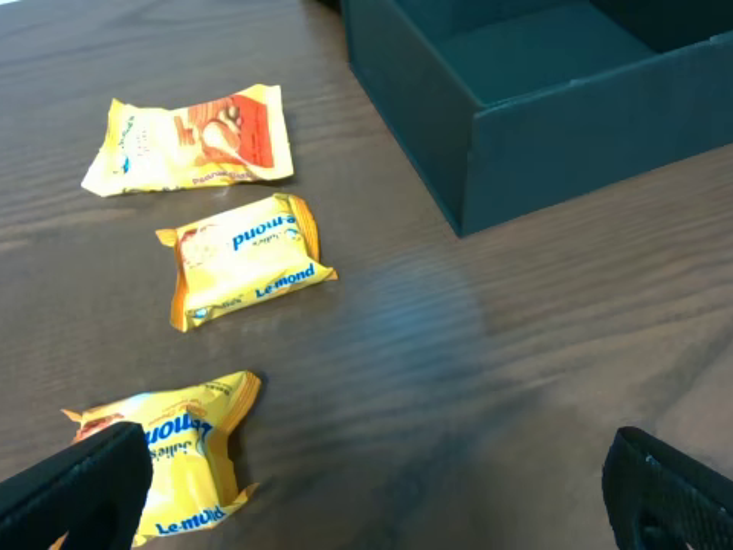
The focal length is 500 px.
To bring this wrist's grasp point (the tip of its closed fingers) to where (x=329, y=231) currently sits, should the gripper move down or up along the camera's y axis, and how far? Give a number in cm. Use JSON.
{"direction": "up", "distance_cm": 5.8}

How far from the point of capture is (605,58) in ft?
1.11

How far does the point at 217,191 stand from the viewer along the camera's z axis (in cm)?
29.8

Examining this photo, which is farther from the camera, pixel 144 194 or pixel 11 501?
pixel 144 194

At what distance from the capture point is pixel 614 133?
9.34 inches

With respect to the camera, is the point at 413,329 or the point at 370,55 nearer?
the point at 413,329

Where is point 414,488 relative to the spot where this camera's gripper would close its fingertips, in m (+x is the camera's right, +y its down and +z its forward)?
(0.018, 0.049, 0.096)

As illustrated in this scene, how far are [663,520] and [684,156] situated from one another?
0.26 metres

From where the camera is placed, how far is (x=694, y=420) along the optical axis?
0.642 feet

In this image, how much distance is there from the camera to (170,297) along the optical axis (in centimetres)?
25.5

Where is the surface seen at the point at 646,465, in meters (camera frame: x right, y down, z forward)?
(0.046, 0.031, 0.081)

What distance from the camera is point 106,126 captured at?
34.9 centimetres

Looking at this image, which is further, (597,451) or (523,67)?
(523,67)

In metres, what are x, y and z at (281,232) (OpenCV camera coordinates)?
(-0.041, -0.020, 0.242)

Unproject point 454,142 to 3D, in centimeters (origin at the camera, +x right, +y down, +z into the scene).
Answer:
(4.0, -6.1, 22.8)

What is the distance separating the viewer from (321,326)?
9.34 inches

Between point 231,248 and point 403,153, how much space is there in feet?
0.41

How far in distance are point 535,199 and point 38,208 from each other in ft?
0.96

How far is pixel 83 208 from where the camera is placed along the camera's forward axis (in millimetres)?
301

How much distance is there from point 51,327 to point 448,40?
32.0cm

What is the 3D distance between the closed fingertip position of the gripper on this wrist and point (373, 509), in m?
0.11

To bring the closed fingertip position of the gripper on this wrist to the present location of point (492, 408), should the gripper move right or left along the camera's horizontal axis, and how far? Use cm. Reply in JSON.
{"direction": "right", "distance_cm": 5.2}

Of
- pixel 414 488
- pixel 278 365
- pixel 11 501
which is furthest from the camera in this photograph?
pixel 278 365

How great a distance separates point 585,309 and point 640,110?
0.10m

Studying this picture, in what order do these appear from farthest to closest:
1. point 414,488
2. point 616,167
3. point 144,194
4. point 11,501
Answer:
point 144,194 → point 616,167 → point 414,488 → point 11,501

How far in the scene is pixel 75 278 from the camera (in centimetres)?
26.8

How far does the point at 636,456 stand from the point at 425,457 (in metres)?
0.12
